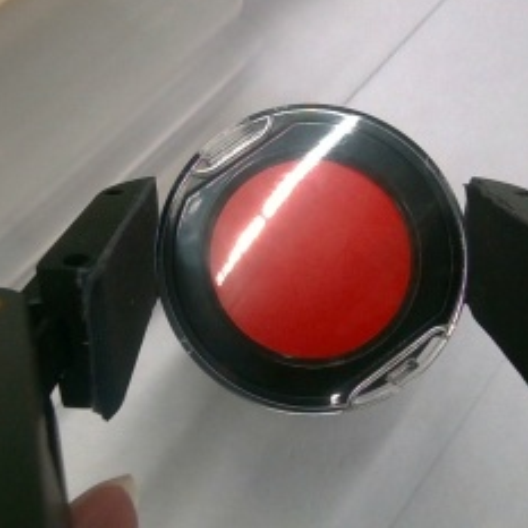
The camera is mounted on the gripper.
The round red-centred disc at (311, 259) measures four centimetres across.
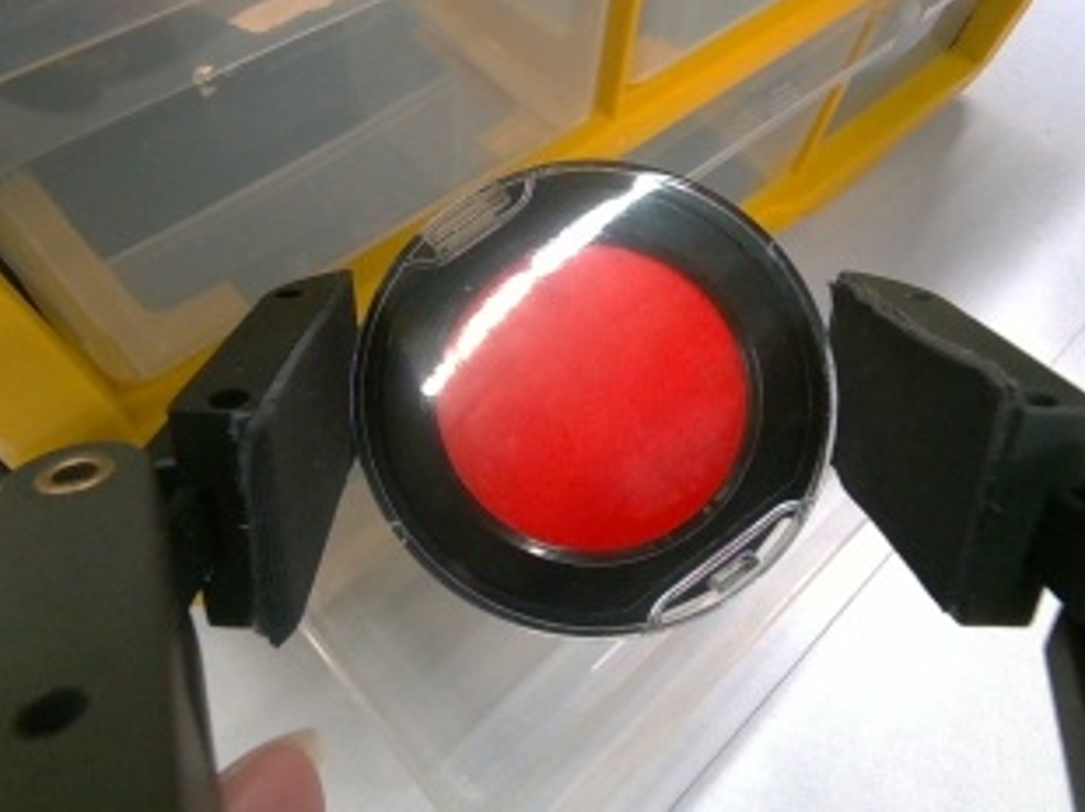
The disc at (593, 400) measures five centimetres across.
